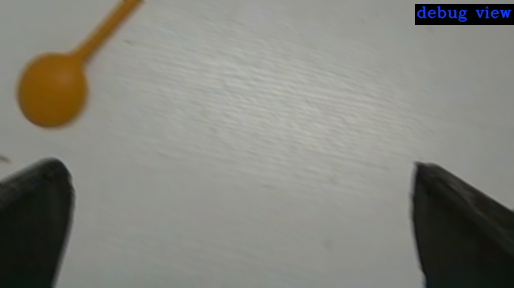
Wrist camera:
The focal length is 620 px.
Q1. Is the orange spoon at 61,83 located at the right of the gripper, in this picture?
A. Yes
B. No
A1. B

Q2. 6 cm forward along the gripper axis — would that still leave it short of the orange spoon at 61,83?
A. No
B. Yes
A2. B

